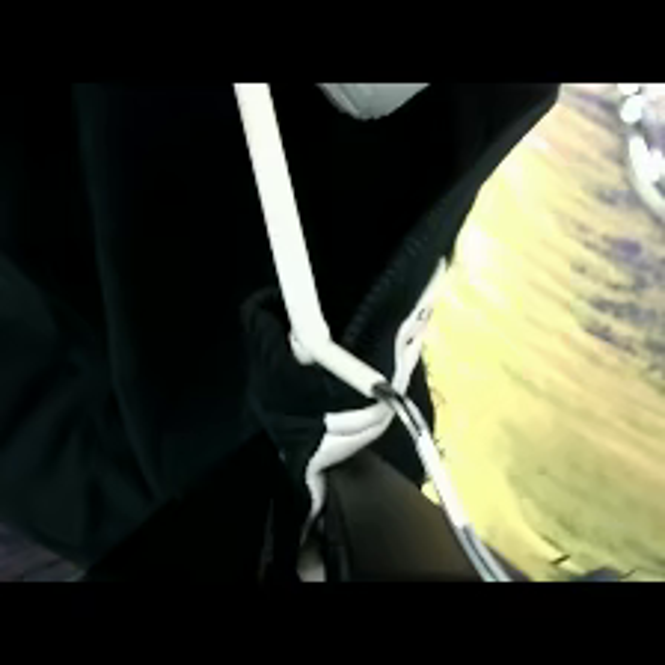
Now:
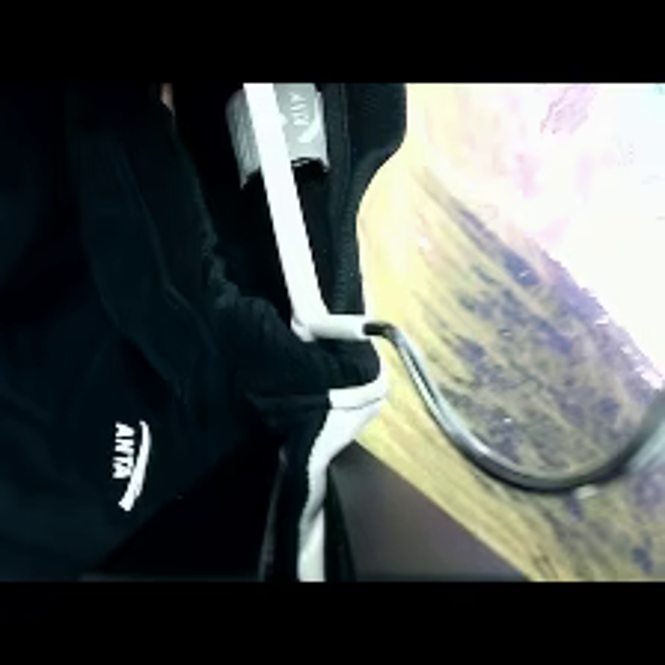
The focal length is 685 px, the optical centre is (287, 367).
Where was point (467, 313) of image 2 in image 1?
[605, 209]
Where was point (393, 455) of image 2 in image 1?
[550, 390]
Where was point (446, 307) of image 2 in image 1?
[577, 209]
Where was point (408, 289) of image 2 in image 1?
[526, 202]
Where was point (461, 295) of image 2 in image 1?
[593, 191]
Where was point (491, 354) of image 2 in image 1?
[646, 249]
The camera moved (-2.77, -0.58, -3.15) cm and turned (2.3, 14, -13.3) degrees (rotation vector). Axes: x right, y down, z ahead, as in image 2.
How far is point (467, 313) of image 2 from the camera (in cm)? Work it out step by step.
Same point in image 1: (605, 209)
Lens distortion: small
With the camera's turn undone = (605, 209) rotated by (-2.3, -14, 13.3) degrees = (440, 301)
Shift in x = 440 - 467 = -27 px
Pixels from centre = 440 - 287 = 153 px
Depth = (focal length * move right - pixels from centre * move ahead) / shift = (685 * (-2.77) - 153 * (-3.15)) / (-27) = (-1897.45 - (-481.95)) / (-27) = -1415.5 / (-27) = 52.4 cm
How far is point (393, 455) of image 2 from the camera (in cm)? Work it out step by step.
Same point in image 1: (550, 390)
Lens distortion: small
With the camera's turn undone = (550, 390) rotated by (-2.3, -14, 13.3) degrees = (359, 453)
Shift in x = 359 - 393 = -34 px
Pixels from centre = 359 - 287 = 72 px
Depth = (focal length * move right - pixels from centre * move ahead) / shift = (685 * (-2.77) - 72 * (-3.15)) / (-34) = (-1897.45 - (-226.8)) / (-34) = -1670.65 / (-34) = 49.1 cm
